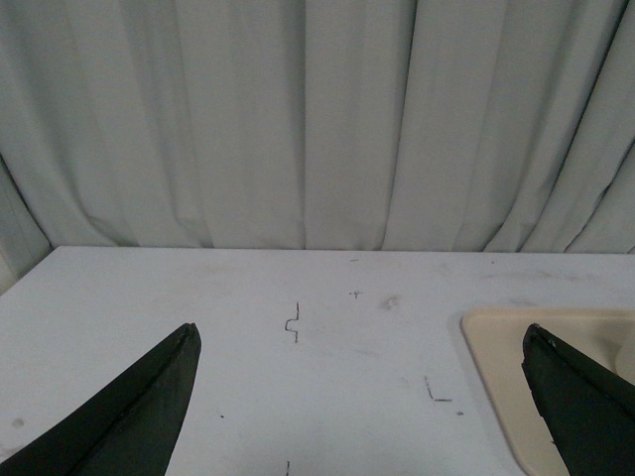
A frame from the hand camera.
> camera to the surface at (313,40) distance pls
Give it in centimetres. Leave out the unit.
43.1
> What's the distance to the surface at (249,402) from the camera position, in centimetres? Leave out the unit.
38.5
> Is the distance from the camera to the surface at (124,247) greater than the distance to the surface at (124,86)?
Yes
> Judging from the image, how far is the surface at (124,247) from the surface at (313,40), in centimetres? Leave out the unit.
43.0
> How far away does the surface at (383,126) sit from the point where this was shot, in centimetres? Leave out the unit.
48.6
